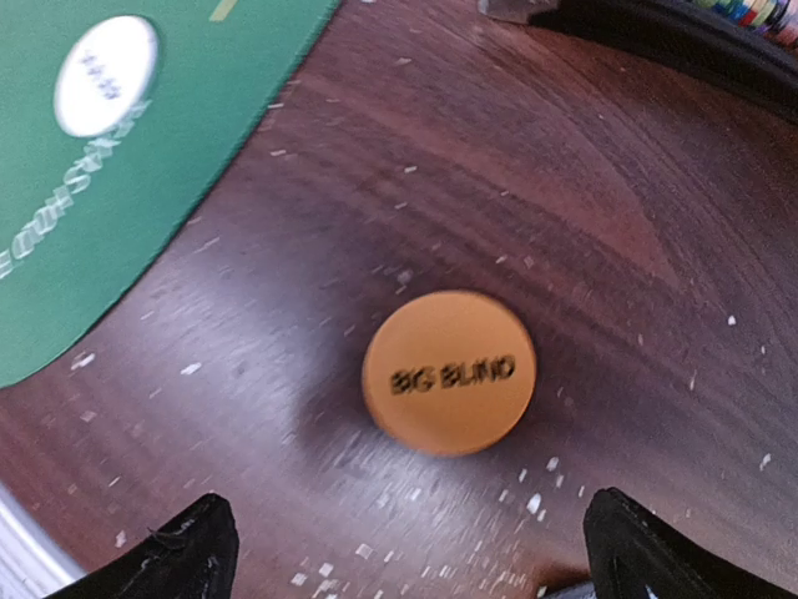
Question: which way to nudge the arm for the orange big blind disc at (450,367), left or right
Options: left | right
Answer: right

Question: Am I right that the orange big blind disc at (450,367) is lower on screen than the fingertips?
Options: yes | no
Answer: no

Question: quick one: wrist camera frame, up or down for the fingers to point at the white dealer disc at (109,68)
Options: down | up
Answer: up

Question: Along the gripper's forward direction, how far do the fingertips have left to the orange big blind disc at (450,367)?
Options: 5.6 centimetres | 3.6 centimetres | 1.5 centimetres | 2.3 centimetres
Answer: 3.6 centimetres

